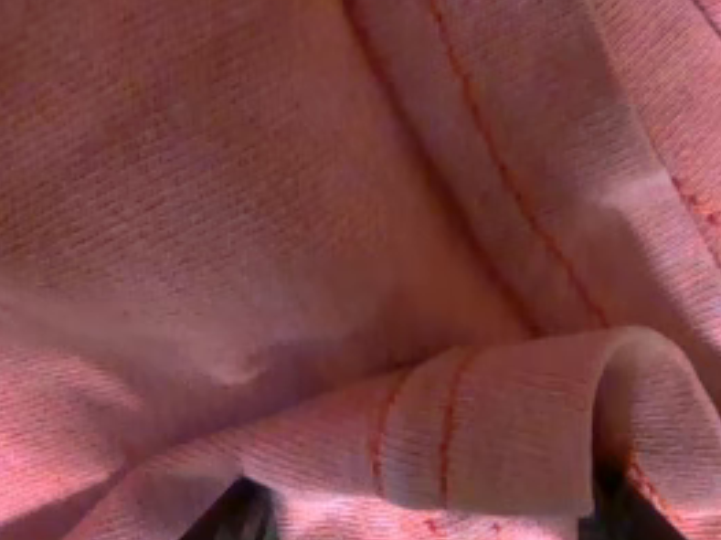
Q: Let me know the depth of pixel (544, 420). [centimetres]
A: 7.8 cm
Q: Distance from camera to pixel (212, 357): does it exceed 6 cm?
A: yes
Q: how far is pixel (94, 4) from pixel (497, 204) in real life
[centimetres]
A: 4.0 cm
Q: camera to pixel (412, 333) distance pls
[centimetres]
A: 8.9 cm
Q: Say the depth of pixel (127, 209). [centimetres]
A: 8.1 cm
